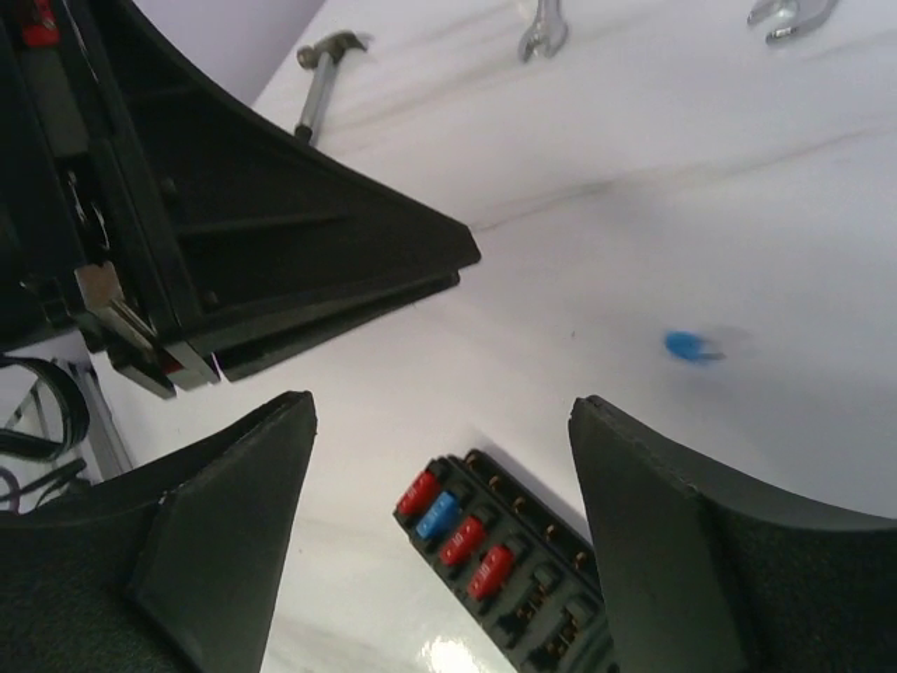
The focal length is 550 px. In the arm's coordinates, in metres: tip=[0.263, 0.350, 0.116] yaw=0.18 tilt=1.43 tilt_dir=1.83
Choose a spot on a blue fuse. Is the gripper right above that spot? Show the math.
Blue fuse: pixel (440, 518)
Spot straight below the gripper: (574, 492)
Error right in the picture ≈ -0.042 m
Error up in the picture ≈ -0.012 m
Picture right, in the arm's axes = (cos(yaw), sin(yaw)) = (cos(0.18), sin(0.18)) = (0.984, 0.179)
Picture up, in the arm's axes = (-sin(yaw), cos(yaw)) = (-0.179, 0.984)
Move = error right * picture right + error up * picture up = -0.042 * (0.984, 0.179) + (-0.012) * (-0.179, 0.984) = (-0.039, -0.019) m
Target = tip + move = (0.263, 0.350) + (-0.039, -0.019) = (0.224, 0.331) m
Distance to move = sqrt((-0.039)^2 + (-0.019)^2) = 0.043 m
Lined up (within 0.02 m)? 0.043 >= 0.02, so no
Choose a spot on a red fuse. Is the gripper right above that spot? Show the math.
Red fuse: pixel (496, 567)
Spot straight below the gripper: (574, 492)
Error right in the picture ≈ -0.018 m
Error up in the picture ≈ -0.031 m
Picture right, in the arm's axes = (cos(yaw), sin(yaw)) = (cos(0.18), sin(0.18)) = (0.984, 0.179)
Picture up, in the arm's axes = (-sin(yaw), cos(yaw)) = (-0.179, 0.984)
Move = error right * picture right + error up * picture up = -0.018 * (0.984, 0.179) + (-0.031) * (-0.179, 0.984) = (-0.012, -0.034) m
Target = tip + move = (0.263, 0.350) + (-0.012, -0.034) = (0.251, 0.316) m
Distance to move = sqrt((-0.012)^2 + (-0.034)^2) = 0.036 m
Lined up (within 0.02 m)? 0.036 >= 0.02, so no
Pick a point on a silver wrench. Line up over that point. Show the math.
Silver wrench: pixel (543, 38)
Spot straight below the gripper: (574, 492)
Error right in the picture ≈ 0.019 m, ignoring height (the point only appears left of the landing spot because of the viewpoint)
Error up in the picture ≈ 0.283 m
Picture right, in the arm's axes = (cos(yaw), sin(yaw)) = (cos(0.18), sin(0.18)) = (0.984, 0.179)
Picture up, in the arm's axes = (-sin(yaw), cos(yaw)) = (-0.179, 0.984)
Move = error right * picture right + error up * picture up = 0.019 * (0.984, 0.179) + 0.283 * (-0.179, 0.984) = (-0.032, 0.282) m
Target = tip + move = (0.263, 0.350) + (-0.032, 0.282) = (0.231, 0.632) m
Distance to move = sqrt((-0.032)^2 + 0.282^2) = 0.284 m
Lined up already (within 0.02 m)? 0.284 >= 0.02, so no
